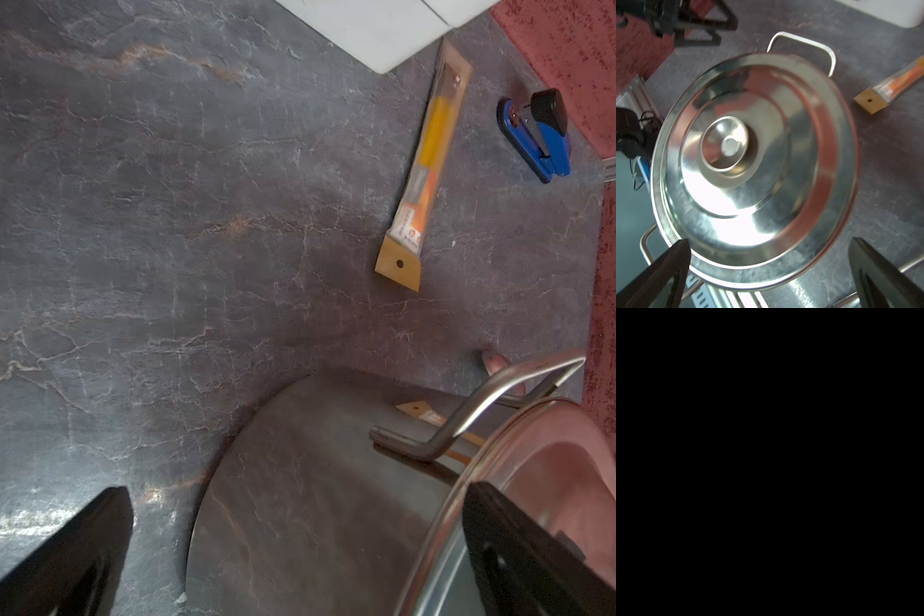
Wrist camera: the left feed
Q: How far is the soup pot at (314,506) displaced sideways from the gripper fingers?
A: 9 millimeters right
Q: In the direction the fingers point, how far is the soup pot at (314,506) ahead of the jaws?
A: 53 millimeters
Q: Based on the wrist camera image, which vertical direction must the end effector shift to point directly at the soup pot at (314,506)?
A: down
